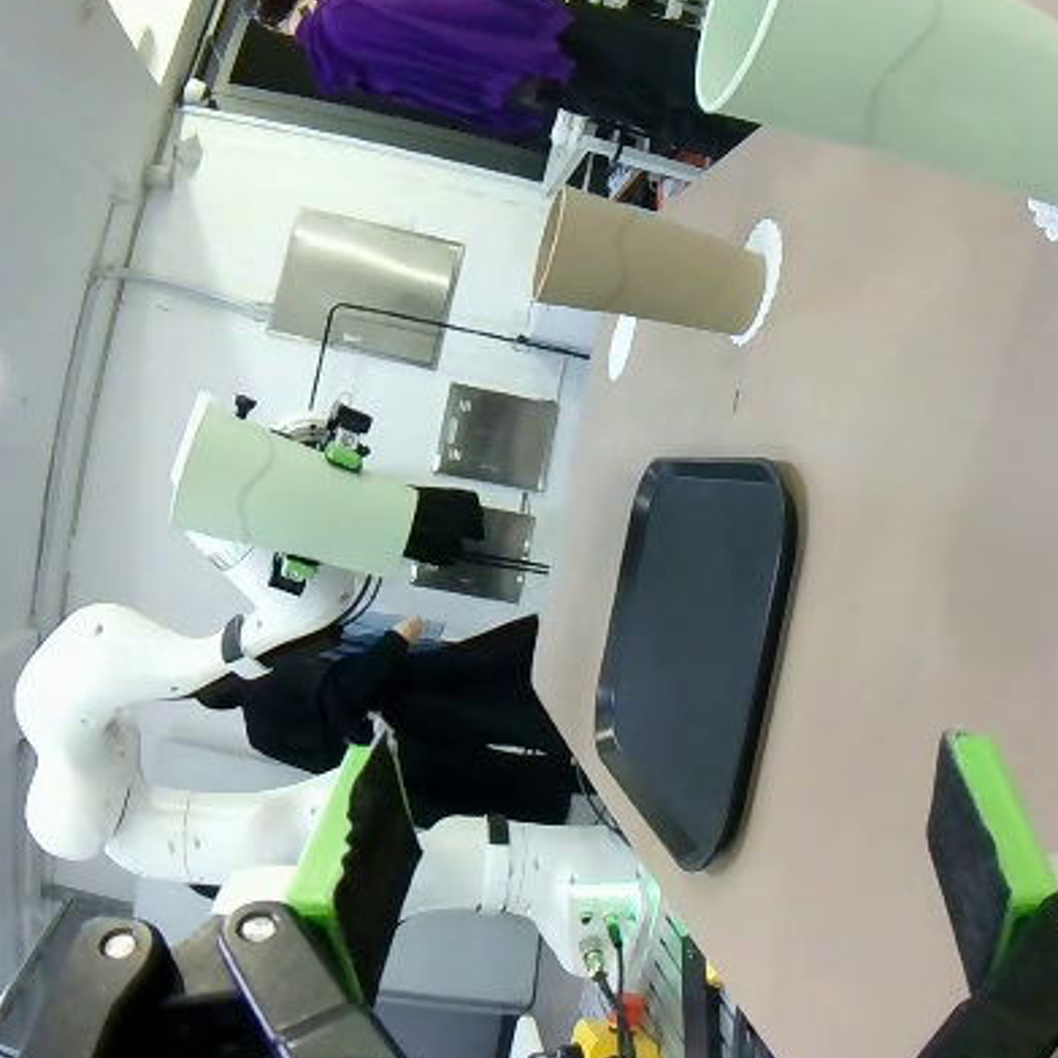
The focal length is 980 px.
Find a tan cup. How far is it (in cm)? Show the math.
Position in the image: (610, 258)
Edges: (641, 318), (662, 217)
Size in pixels = √((662 - 641)² + (318 - 217)²) = 103 px
Real size ≈ 7.3 cm
Depth = focal length · real size / size in pixels = 980 · 7.3 / 103 = 69.5 cm
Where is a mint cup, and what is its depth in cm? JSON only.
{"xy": [851, 36], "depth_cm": 27.7}
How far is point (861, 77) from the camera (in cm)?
28.8
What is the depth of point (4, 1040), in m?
2.963
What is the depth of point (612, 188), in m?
3.603
